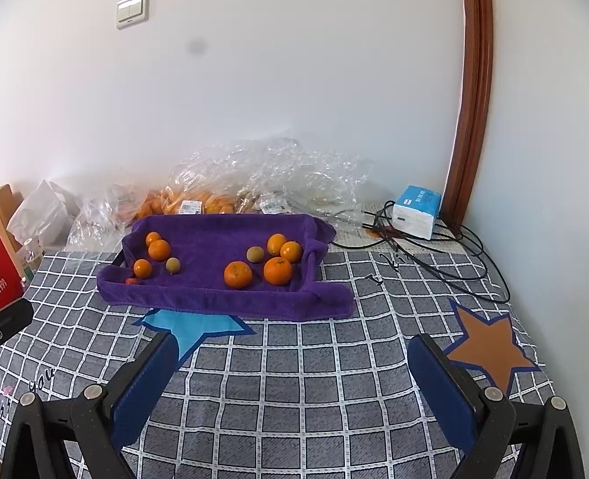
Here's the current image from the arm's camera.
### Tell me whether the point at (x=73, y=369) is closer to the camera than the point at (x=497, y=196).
yes

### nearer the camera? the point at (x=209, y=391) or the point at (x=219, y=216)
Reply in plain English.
the point at (x=209, y=391)

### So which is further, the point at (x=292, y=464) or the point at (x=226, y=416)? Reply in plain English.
I think the point at (x=226, y=416).

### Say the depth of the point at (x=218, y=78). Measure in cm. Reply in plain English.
I'd say 50.8 centimetres.

